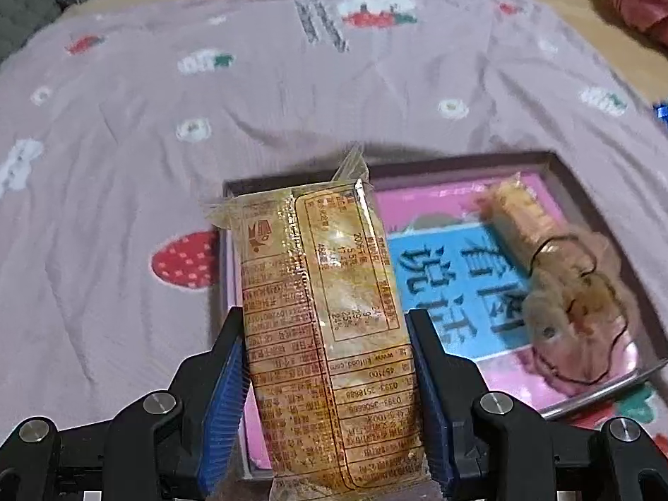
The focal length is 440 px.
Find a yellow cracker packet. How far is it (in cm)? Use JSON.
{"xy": [330, 358], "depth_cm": 9.7}
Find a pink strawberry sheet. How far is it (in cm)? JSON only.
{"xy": [43, 275], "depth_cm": 30.0}
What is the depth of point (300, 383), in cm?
9.5
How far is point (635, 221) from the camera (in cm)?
35.4
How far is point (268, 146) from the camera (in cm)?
40.5
